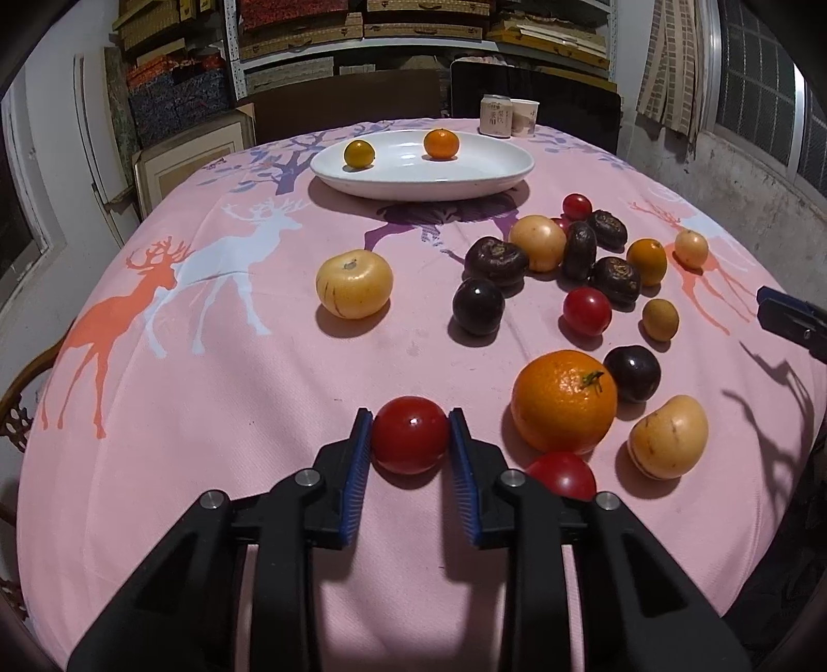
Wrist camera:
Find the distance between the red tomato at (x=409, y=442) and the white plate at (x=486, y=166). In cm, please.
About 37.0 cm.

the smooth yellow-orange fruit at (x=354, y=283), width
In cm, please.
About 4.3 cm.

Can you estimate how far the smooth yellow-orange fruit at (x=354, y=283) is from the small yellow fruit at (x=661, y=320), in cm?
About 19.0 cm.

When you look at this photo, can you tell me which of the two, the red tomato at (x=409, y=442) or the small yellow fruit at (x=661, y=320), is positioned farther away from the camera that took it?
The small yellow fruit.

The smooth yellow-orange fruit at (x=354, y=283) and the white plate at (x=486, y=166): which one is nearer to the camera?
The smooth yellow-orange fruit.

